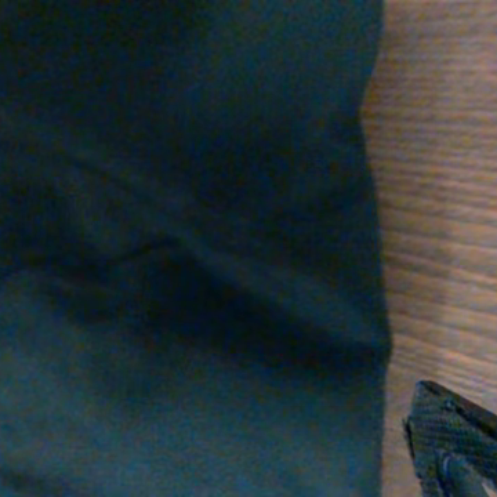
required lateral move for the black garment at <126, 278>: left
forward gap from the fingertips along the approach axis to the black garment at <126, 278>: 0.046 m
